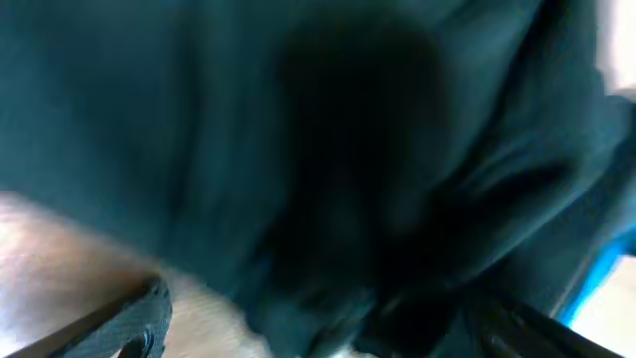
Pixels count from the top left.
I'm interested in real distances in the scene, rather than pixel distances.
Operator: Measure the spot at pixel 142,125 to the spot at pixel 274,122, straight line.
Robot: approx. 3.2 centimetres
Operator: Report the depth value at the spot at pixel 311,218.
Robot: approx. 10.2 centimetres
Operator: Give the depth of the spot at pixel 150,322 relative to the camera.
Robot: approx. 8.5 centimetres
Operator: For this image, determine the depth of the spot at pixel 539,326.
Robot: approx. 6.5 centimetres
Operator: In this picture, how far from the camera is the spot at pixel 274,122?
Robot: approx. 8.8 centimetres
